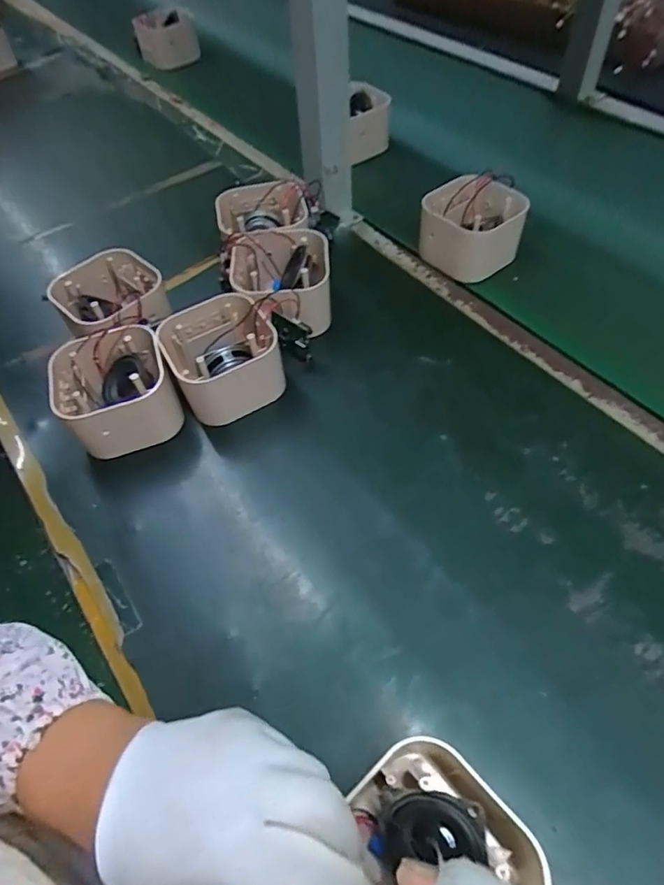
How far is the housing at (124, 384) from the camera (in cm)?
46.2
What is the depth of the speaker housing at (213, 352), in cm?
47.5
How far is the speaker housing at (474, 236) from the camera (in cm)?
55.7
